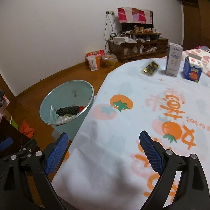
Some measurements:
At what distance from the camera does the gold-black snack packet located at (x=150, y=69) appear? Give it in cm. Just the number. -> 34
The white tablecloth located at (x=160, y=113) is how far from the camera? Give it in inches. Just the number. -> 9
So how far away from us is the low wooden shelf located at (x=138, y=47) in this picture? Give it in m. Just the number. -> 1.65
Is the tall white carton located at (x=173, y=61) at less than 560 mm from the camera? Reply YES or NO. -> YES.
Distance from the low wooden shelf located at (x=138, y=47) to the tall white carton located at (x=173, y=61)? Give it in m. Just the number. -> 1.72
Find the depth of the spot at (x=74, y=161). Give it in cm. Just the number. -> 21
